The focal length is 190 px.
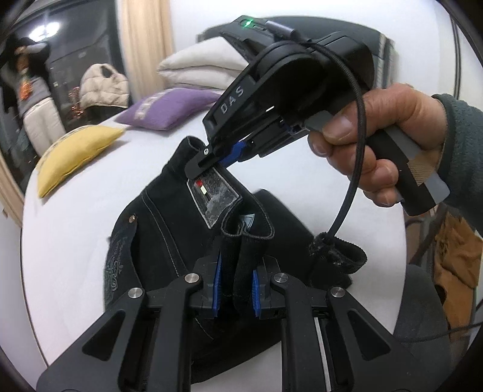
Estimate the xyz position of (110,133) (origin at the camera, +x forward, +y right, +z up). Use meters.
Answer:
(0.594, -0.510, 0.252)

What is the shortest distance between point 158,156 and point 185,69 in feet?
3.634

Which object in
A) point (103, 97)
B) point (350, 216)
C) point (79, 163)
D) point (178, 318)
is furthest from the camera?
point (103, 97)

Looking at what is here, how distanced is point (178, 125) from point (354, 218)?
2.331 ft

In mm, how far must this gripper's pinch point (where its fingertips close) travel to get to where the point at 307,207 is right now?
242

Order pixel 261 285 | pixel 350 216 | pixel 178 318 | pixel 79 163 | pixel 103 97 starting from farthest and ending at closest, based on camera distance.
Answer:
pixel 103 97 → pixel 79 163 → pixel 350 216 → pixel 261 285 → pixel 178 318

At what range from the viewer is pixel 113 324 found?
0.046 meters

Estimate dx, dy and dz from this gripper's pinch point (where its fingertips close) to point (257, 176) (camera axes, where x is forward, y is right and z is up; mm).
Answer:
(279, 44, 79)

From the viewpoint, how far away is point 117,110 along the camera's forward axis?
1.514m

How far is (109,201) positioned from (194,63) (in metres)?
1.227

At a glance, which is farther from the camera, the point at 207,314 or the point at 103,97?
the point at 103,97

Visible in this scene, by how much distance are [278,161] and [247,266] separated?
0.395 metres

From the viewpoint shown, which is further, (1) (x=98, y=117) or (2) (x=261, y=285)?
(1) (x=98, y=117)

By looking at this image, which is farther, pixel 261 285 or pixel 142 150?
pixel 142 150

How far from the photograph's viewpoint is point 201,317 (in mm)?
65

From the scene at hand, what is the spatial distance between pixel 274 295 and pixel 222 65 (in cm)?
135.0

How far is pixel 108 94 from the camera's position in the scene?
4.379ft

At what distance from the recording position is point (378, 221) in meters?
0.286

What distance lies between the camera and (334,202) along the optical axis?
1.095 ft

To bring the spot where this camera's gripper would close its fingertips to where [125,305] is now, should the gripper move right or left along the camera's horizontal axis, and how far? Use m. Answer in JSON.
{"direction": "left", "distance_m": 0.044}

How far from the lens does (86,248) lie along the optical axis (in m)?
0.280

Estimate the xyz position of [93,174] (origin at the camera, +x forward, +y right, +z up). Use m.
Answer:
(0.493, -0.490, 0.075)

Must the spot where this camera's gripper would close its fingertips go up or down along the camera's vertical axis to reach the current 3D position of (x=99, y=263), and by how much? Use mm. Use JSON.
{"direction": "down", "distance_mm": 87}

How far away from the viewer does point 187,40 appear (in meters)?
1.732

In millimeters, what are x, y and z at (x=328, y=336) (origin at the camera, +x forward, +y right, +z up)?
(54, 37, -57)

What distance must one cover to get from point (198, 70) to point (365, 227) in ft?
4.655

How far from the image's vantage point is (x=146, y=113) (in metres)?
0.640
